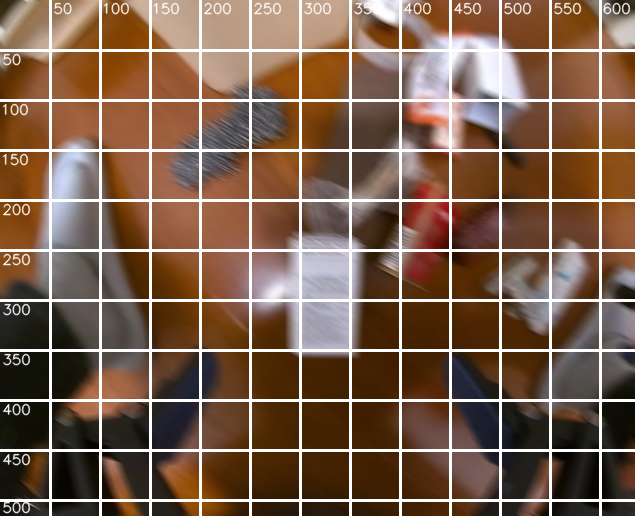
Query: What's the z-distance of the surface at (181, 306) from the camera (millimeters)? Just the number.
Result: 265
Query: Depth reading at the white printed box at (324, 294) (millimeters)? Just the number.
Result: 214
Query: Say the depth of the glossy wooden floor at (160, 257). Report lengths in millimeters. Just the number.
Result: 259
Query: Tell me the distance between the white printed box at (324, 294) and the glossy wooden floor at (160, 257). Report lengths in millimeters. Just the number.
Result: 181
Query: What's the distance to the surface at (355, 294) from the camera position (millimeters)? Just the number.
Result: 216
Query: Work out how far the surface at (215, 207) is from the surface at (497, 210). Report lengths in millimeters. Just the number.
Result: 278
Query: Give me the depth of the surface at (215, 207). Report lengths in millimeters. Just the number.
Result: 254
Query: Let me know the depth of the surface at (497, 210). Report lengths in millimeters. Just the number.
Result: 229
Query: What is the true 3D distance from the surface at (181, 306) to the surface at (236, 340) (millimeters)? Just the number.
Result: 70
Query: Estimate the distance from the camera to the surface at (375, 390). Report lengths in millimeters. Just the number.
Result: 274
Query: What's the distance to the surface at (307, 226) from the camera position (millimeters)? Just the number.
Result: 255
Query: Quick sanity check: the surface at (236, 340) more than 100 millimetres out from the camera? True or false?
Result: true
